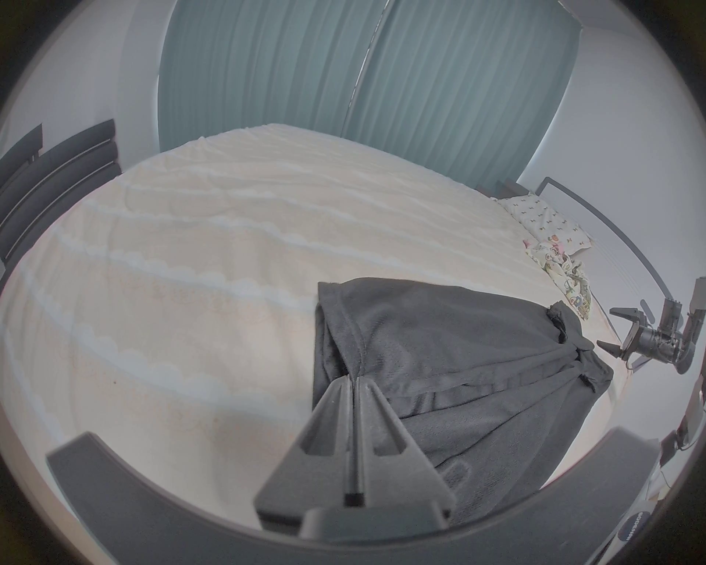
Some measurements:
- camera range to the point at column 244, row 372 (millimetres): 99
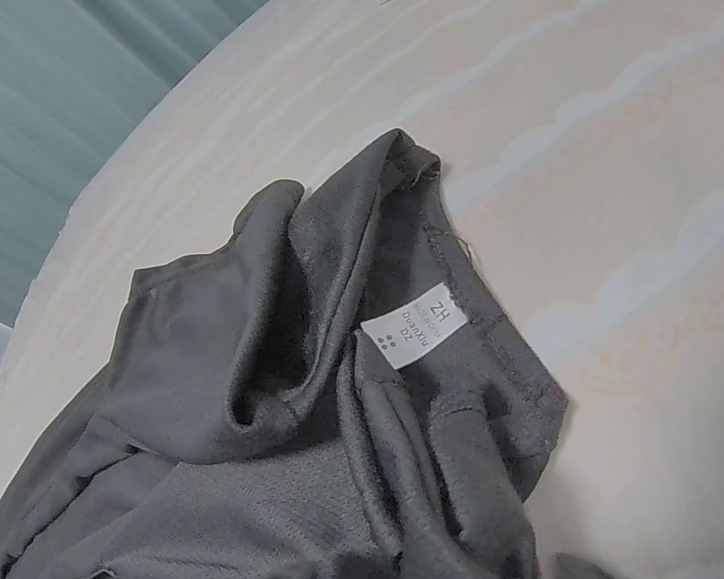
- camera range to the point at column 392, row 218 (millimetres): 166
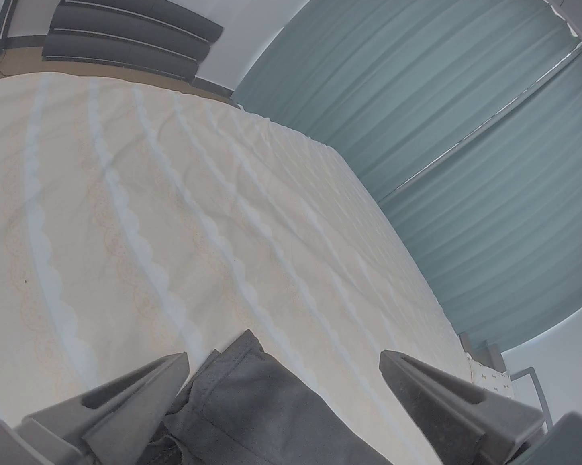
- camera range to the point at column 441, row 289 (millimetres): 1337
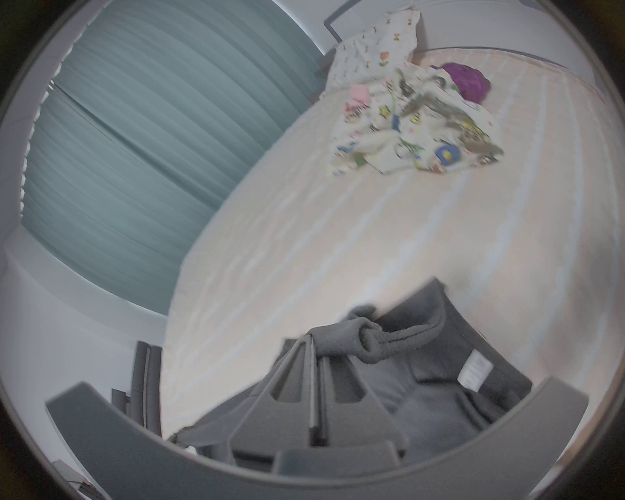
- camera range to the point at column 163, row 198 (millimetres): 1124
